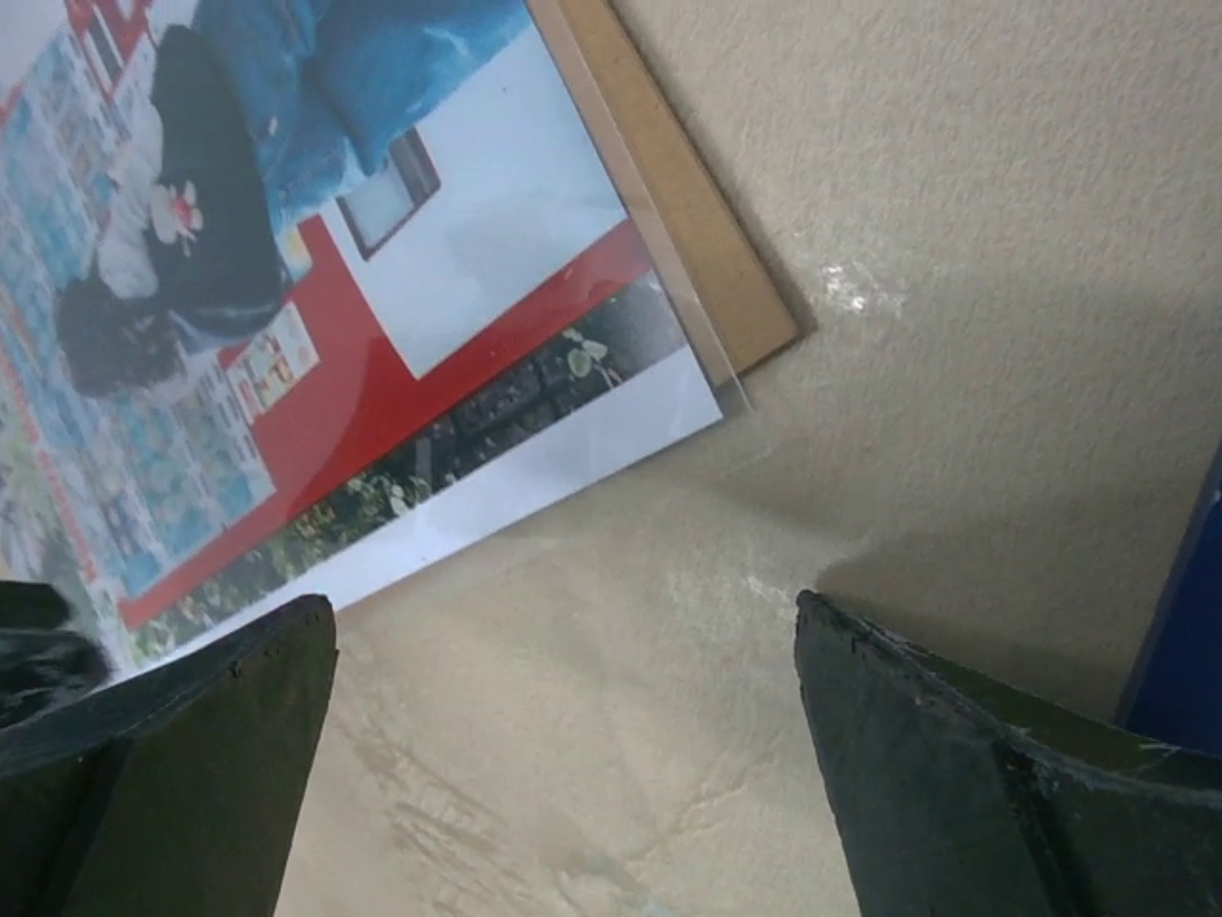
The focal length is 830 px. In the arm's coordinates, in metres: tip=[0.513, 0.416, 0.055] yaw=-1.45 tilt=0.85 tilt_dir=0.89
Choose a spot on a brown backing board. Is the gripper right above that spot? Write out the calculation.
Brown backing board: at (682, 211)
Spot straight below the gripper: (657, 567)
Error right in the picture ≈ 0.007 m
Error up in the picture ≈ 0.070 m
Picture right, in the arm's axes = (cos(yaw), sin(yaw)) = (cos(-1.45), sin(-1.45)) = (0.121, -0.993)
Picture up, in the arm's axes = (-sin(yaw), cos(yaw)) = (0.993, 0.121)
Move = error right × picture right + error up × picture up = 0.007 × (0.121, -0.993) + 0.070 × (0.993, 0.121) = (0.070, 0.002) m
Goal = tip + move = (0.513, 0.416) + (0.070, 0.002) = (0.583, 0.418) m
Distance to move = √(0.070² + 0.002²) = 0.070 m
Lined up (within 0.02 m)? 0.070 ≥ 0.02, so no
